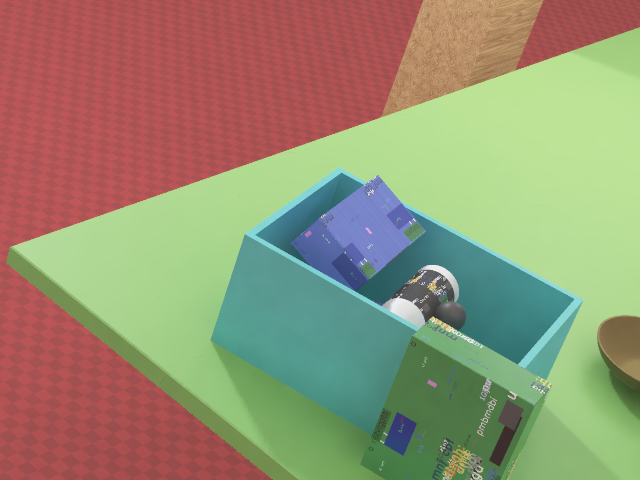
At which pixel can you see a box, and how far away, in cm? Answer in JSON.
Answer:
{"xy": [359, 235], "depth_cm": 211.5}

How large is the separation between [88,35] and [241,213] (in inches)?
87.32

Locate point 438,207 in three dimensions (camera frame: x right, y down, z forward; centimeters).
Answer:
(18.7, -5.1, 262.2)

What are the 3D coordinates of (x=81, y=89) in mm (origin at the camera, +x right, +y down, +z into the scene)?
(-613, -387, 4271)

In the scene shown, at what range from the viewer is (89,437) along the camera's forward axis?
3.169 metres

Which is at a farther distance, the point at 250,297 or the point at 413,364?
the point at 250,297

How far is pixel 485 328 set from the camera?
225.1 cm

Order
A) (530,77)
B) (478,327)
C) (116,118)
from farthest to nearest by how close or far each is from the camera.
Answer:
(116,118), (530,77), (478,327)

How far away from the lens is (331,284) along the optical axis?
2034 mm

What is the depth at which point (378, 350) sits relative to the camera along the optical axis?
6.681ft

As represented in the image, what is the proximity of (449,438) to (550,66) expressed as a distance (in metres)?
1.410

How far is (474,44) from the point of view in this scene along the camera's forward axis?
132.00 inches

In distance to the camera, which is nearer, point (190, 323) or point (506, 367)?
point (506, 367)

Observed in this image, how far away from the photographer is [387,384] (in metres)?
2.049

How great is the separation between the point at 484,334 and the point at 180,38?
8.507 feet

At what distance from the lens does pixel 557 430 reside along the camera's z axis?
221.5 centimetres

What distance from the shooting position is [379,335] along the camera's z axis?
2028 millimetres

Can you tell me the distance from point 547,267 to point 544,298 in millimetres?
380
